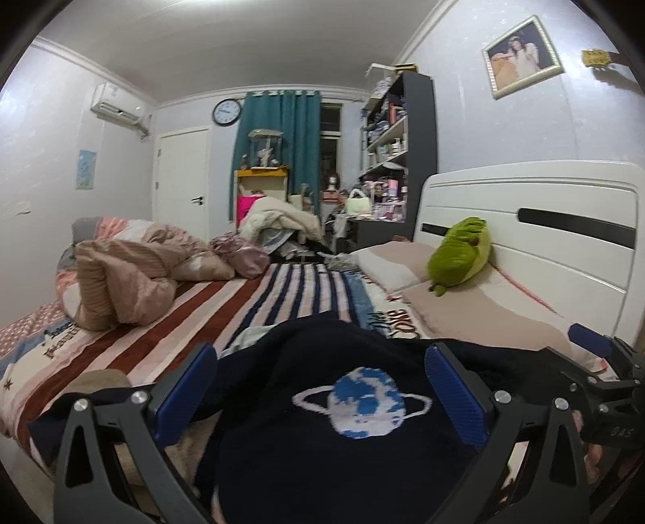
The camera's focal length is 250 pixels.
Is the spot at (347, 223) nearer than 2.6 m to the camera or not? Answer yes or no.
yes
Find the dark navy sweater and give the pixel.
(323, 452)
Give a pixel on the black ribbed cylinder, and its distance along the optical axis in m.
There isn't a black ribbed cylinder in this view.
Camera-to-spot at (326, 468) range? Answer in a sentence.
From the viewpoint of this photo, the spot at (326, 468) is 0.26 m away.
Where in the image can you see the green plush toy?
(460, 257)
